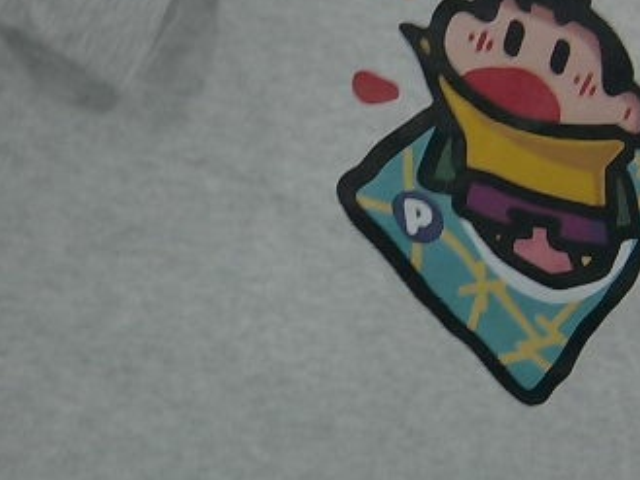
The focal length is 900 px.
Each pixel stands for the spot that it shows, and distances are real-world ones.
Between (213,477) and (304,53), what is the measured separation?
0.577ft

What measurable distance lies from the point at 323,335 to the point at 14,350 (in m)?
0.12

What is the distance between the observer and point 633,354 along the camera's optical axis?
440 mm

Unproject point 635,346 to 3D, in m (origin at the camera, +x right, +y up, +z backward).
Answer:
(0.153, -0.052, -0.441)

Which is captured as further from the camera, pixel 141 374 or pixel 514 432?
pixel 514 432

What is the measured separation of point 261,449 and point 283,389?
2.5 centimetres

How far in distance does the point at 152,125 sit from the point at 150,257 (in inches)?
2.00

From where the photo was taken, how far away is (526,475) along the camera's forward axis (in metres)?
0.40

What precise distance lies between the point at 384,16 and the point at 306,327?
0.14 m

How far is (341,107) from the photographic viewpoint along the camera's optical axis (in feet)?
1.26

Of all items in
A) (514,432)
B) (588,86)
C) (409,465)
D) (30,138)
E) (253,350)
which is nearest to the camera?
(30,138)

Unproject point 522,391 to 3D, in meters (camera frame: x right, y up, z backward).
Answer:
(0.091, -0.068, -0.405)

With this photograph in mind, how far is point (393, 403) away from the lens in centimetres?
37.3

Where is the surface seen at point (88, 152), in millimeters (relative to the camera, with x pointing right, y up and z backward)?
(-85, 32, -330)

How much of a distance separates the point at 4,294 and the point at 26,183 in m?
0.04

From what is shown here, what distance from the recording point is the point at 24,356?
30.8cm

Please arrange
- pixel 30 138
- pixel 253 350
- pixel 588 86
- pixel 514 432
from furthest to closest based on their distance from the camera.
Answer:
pixel 588 86
pixel 514 432
pixel 253 350
pixel 30 138

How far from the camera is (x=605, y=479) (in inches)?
16.49

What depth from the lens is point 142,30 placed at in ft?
1.08

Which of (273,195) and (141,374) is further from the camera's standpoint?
(273,195)

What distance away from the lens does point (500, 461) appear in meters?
0.39

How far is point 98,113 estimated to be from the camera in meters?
0.33

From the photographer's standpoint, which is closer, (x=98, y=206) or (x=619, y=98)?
(x=98, y=206)
